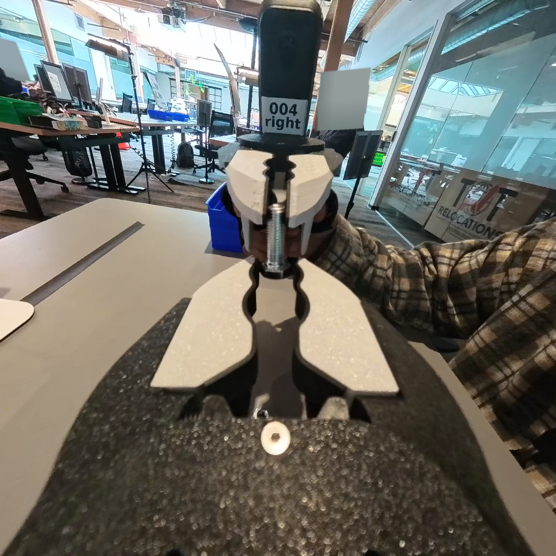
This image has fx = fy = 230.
Input: Determine the distance from the silver bolt at pixel 276,237 to the blue bin at pixel 224,225. I need it in centimeters. Tell me briefly.
Output: Roughly 38.6 centimetres.
Input: Determine the distance from the grey table at pixel 90,316 to the point at 518,129. I need it in centimeters. Tell me briefly.
Output: Roughly 334.0 centimetres.
Input: Determine the distance from the point at 380,181 to the point at 488,182. I need it in centimeters. Tell me briefly.
Output: Roughly 171.1 centimetres.
Input: Determine the distance from the point at 161,106 to the point at 9,292. I need it in centimeters. Tell me briefly.
Output: Roughly 478.9 centimetres.
Input: Determine the distance from the point at 26,193 to the point at 294,4. I need it in centimeters. Tell me briefly.
Output: Roughly 264.3 centimetres.
Input: Can you tell how far the grey table at pixel 90,316 is from the camera? I need it in centimeters. Tell me briefly.
Output: Estimated at 31.0 centimetres.
